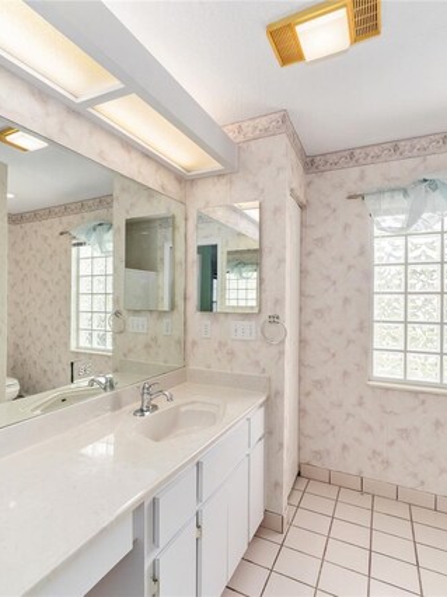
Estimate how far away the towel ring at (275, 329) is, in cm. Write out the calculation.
Edges: (274, 314), (274, 345)
Real span ≈ 18.9 cm
Span in pixels = 345 − 314 = 31 px
Focal length ≈ 350 px
Distance from the camera = focal length × real span ÷ span in pixels = 350 × 18.9 ÷ 31 = 213.4 cm
